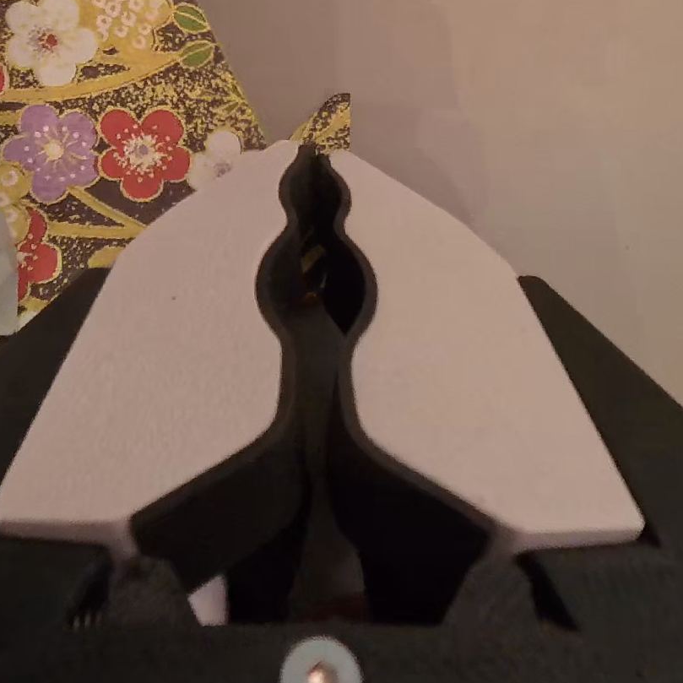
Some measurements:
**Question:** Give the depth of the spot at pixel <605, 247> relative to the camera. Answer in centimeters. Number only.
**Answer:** 14.7

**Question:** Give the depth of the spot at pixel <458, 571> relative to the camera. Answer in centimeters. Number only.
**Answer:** 7.4

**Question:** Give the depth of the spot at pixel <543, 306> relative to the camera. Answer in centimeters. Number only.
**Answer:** 9.1

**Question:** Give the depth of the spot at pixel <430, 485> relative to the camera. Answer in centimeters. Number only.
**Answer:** 7.1

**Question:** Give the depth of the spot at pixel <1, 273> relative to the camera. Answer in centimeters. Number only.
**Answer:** 11.6

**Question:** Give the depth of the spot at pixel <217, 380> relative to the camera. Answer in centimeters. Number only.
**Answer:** 8.0

